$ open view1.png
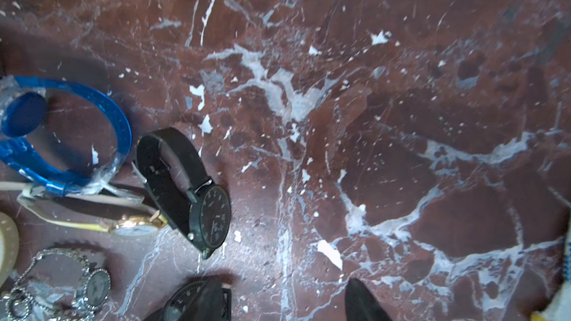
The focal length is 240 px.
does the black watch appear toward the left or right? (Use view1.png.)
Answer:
left
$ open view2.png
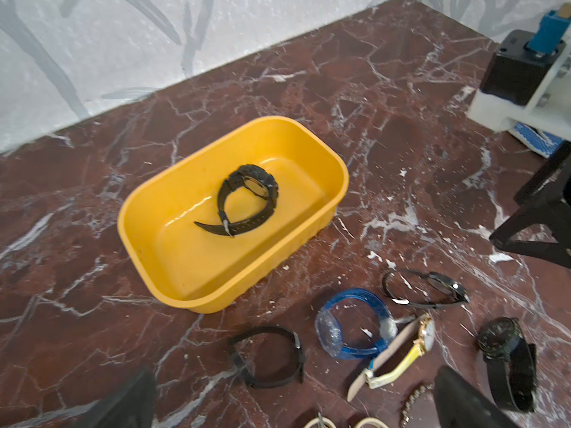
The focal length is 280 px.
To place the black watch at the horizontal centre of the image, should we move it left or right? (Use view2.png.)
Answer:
left
